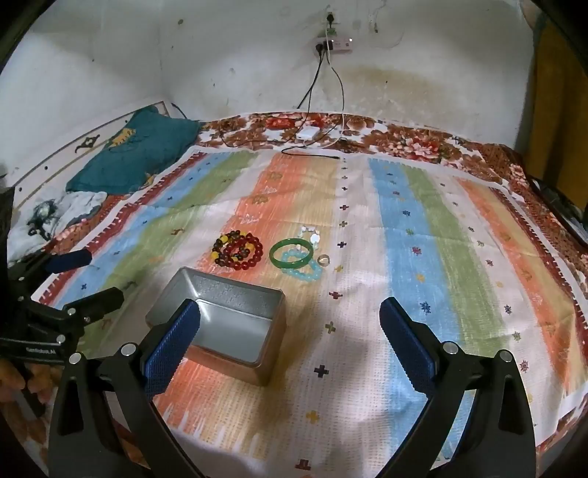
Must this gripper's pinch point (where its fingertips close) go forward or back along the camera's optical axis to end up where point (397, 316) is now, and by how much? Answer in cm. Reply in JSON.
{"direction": "back", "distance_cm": 3.7}

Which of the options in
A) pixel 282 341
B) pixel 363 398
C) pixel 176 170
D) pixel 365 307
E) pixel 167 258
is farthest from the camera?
pixel 176 170

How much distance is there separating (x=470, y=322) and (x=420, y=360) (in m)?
0.301

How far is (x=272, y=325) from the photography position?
211mm

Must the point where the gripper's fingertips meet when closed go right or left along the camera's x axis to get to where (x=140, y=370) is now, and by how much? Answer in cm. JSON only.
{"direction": "left", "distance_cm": 5.5}

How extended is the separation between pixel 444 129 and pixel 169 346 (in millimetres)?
1271

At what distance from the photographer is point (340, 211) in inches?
18.55

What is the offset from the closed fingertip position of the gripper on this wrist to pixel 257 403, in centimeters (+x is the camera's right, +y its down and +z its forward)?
(-3.9, 13.7, 6.4)

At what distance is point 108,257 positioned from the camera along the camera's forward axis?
0.371m

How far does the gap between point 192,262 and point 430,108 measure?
1.166 metres

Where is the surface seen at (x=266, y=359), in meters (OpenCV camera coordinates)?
(-0.026, 0.114, 0.195)

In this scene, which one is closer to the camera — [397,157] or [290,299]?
[290,299]

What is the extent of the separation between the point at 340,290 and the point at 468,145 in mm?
1040

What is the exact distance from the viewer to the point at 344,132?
2.853 feet

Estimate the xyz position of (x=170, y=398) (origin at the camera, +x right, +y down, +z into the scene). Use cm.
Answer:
(-14.0, 18.0, 18.3)

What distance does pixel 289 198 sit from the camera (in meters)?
0.518

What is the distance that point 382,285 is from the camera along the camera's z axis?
32.2cm

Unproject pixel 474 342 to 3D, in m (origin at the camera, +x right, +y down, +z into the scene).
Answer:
(0.261, 0.147, 0.223)

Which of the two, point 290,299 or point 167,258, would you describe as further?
point 167,258

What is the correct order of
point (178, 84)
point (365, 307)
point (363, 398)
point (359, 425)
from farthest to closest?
point (178, 84), point (365, 307), point (363, 398), point (359, 425)

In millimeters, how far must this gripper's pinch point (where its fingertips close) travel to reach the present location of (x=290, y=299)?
188

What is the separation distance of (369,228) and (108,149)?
100.6 centimetres

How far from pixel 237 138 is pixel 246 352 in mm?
891

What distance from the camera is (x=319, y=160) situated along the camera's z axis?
0.696m

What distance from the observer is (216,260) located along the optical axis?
0.369 metres

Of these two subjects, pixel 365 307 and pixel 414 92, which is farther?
pixel 414 92

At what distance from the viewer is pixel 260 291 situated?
9.86 inches
